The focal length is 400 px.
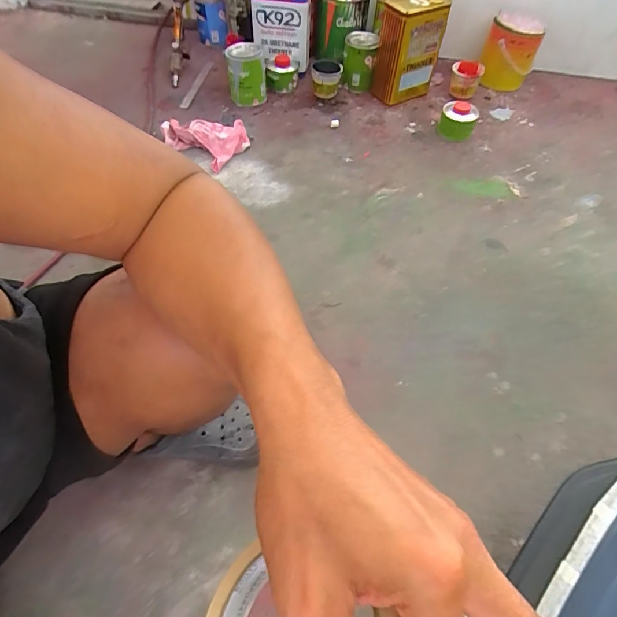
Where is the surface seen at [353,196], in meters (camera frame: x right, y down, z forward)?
(0.111, -0.279, 1.007)

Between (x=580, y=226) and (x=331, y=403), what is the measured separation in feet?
3.426

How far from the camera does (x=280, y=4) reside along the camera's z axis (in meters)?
1.122

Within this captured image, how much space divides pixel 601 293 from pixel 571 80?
3.150 ft

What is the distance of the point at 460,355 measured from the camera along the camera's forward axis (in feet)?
2.488

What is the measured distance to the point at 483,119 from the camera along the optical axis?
1.221 meters

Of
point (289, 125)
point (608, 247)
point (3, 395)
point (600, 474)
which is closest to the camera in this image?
point (3, 395)

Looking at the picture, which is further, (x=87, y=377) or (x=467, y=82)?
(x=467, y=82)

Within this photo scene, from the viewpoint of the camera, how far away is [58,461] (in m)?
0.430

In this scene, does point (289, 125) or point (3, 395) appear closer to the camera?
point (3, 395)

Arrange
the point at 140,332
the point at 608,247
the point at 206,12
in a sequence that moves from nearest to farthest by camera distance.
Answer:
the point at 140,332 < the point at 608,247 < the point at 206,12

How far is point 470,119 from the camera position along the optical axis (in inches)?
44.00

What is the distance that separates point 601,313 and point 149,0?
178.1cm

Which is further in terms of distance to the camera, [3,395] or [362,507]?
[3,395]

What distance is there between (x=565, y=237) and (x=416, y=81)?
64.6cm

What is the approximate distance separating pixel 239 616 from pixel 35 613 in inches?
19.97

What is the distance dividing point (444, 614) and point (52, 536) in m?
0.643

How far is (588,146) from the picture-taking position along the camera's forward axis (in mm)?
1138

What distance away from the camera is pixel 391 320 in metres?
0.794

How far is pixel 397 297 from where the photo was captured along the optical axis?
82.1cm

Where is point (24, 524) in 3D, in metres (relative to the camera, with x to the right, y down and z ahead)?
(-0.310, 0.236, 0.441)

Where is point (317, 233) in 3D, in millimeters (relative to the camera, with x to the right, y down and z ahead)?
(19, -168, 913)

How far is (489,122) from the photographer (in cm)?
122.0
